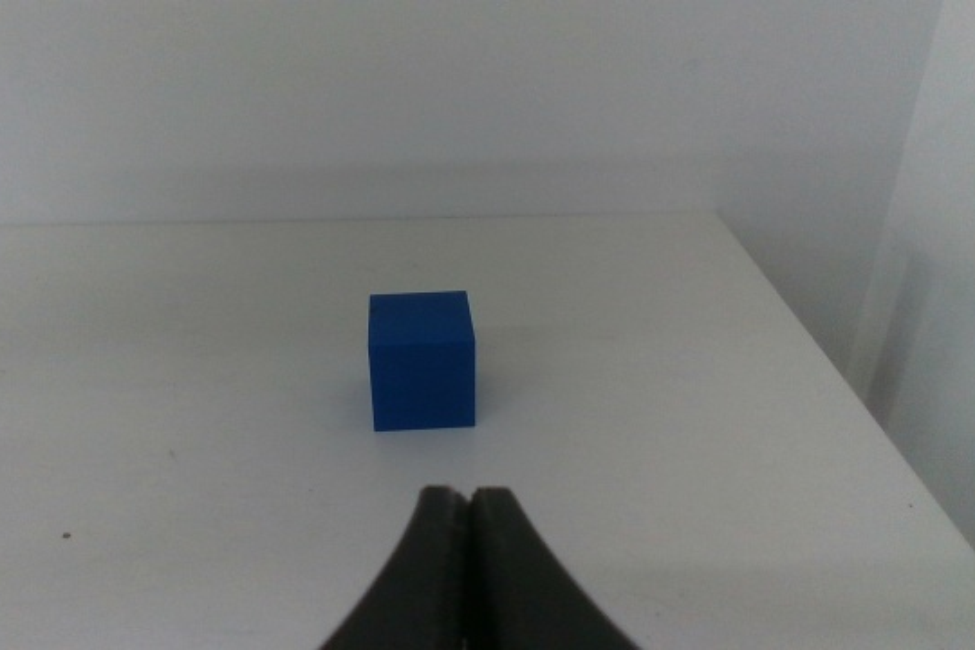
**Question:** Is the blue cube within 4.3 cm of the gripper's line of approach?
[a] Yes
[b] No
**Answer:** b

**Question:** What is the remaining forward travel for the fingers to reach the blue cube?
[a] 25 cm
[b] 67 cm
[c] 16 cm
[d] 41 cm
**Answer:** a

